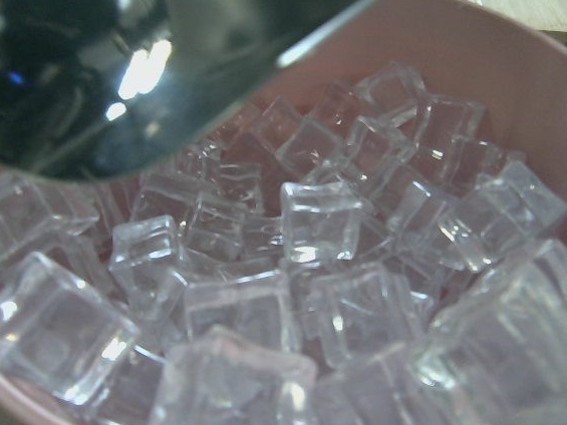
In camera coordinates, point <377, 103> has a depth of 20 centimeters.
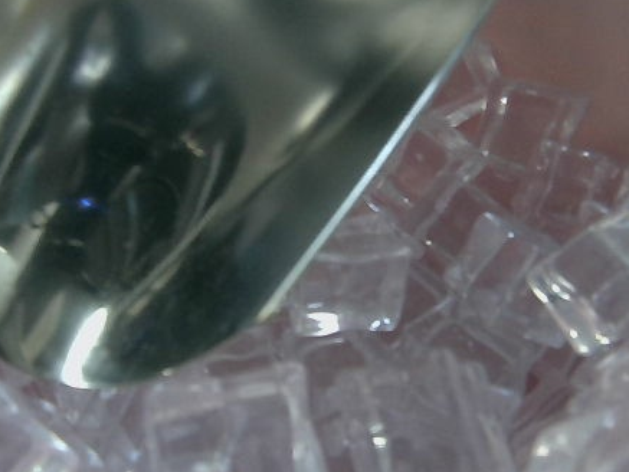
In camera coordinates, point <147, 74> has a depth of 11 centimeters.
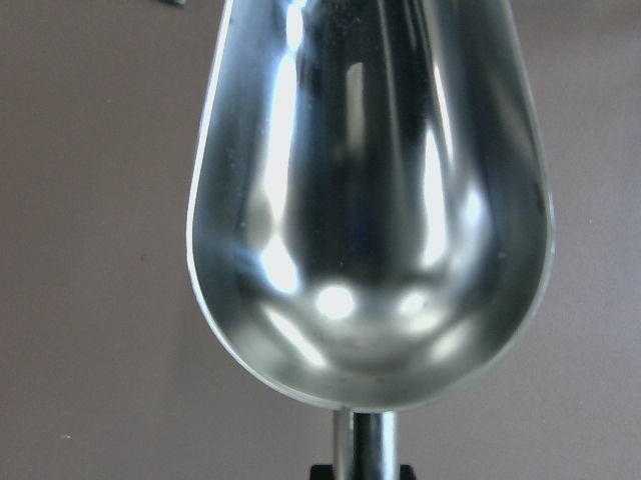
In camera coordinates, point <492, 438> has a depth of 31 centimeters.
